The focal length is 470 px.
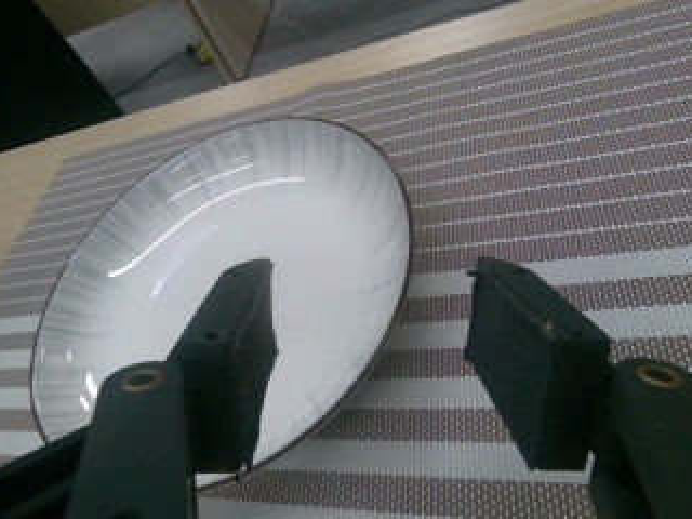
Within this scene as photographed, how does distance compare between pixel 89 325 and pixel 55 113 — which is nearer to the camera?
pixel 89 325

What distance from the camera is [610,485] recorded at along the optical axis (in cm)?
6.4

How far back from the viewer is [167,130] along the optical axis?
348 mm

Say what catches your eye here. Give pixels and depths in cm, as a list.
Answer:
- placemat (610, 163): 20.1 cm
- plate (230, 230): 25.0 cm

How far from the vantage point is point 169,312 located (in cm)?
23.8

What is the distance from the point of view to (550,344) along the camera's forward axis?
70mm

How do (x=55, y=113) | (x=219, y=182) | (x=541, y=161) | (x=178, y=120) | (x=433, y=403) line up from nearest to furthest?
(x=433, y=403)
(x=541, y=161)
(x=219, y=182)
(x=178, y=120)
(x=55, y=113)

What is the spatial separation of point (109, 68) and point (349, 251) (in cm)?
239.5

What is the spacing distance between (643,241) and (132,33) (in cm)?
266.7

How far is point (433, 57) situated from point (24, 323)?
0.972 ft

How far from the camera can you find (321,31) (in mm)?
1699

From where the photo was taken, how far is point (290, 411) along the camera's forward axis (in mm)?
185

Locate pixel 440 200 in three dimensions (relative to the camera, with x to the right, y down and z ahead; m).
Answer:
(0.044, -0.028, 0.221)

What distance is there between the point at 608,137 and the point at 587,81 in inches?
1.62

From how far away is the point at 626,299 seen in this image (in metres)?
0.167

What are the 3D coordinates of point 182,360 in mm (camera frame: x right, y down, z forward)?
(-25, 16, 72)

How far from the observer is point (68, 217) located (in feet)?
1.076

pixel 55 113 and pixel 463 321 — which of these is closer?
pixel 463 321
